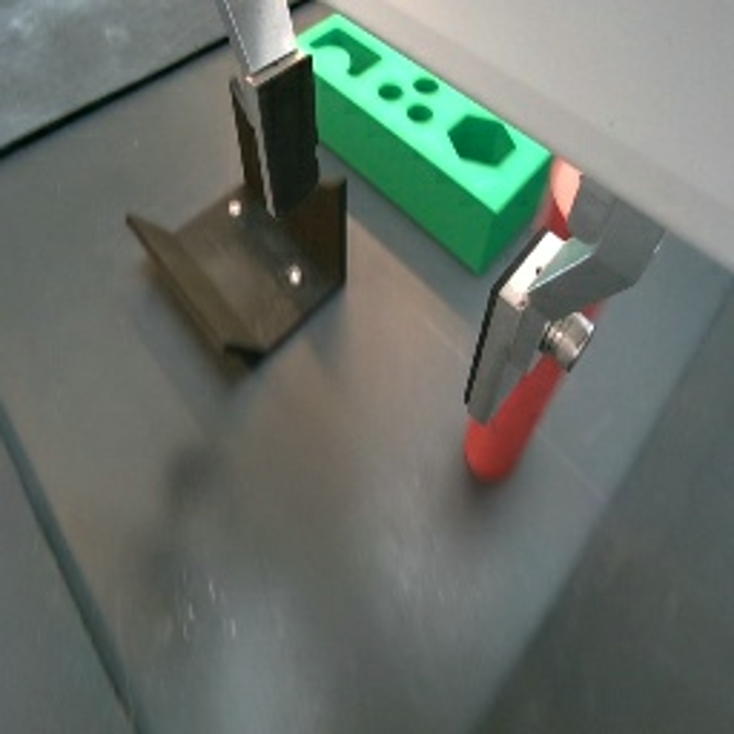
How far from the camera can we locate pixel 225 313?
0.303 meters

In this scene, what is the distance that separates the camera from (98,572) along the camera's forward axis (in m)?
0.247

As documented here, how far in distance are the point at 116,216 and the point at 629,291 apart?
41.7 centimetres

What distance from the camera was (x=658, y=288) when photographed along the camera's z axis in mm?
350

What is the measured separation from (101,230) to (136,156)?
0.243 feet

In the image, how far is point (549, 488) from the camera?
27.5 centimetres

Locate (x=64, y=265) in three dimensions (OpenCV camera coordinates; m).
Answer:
(-0.228, -0.059, 0.344)

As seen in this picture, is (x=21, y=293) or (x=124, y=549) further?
(x=21, y=293)

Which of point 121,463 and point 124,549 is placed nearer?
point 124,549

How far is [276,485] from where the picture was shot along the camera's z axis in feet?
0.891

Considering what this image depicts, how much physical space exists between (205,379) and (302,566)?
0.386 feet

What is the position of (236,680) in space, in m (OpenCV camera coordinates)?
(-0.062, 0.120, 0.226)

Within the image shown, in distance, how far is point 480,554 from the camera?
25.6cm

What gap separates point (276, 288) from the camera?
0.331 m

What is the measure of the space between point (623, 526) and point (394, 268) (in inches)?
7.94

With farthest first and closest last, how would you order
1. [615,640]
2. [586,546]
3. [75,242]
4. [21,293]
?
[75,242], [21,293], [586,546], [615,640]

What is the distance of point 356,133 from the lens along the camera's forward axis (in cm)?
37.7

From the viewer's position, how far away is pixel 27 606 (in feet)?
0.713

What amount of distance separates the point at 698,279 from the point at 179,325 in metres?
0.404

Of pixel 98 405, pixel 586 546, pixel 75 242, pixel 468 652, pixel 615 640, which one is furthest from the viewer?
pixel 75 242

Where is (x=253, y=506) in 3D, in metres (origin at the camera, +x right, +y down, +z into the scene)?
(-0.062, 0.062, 0.266)

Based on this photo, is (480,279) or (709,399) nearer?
(709,399)

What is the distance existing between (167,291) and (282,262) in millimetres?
87
